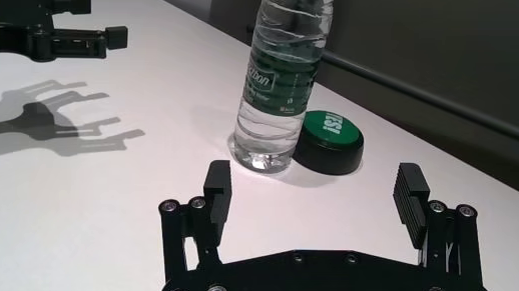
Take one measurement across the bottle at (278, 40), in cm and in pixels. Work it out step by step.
Physical span ≈ 5.9 cm
Endpoints: (253, 33), (321, 53)
Span in the image = √((321 − 253)² + (53 − 33)²) = 71 px
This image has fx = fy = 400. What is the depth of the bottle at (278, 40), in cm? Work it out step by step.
Depth = focal length × physical span ÷ span in the image = 400 × 5.9 ÷ 71 = 33.2 cm
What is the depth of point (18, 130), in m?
0.354
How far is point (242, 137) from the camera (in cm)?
37.6
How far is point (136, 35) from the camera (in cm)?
59.5
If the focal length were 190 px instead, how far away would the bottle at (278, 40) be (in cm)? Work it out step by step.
Depth = focal length × physical span ÷ span in the image = 190 × 5.9 ÷ 71 = 15.8 cm
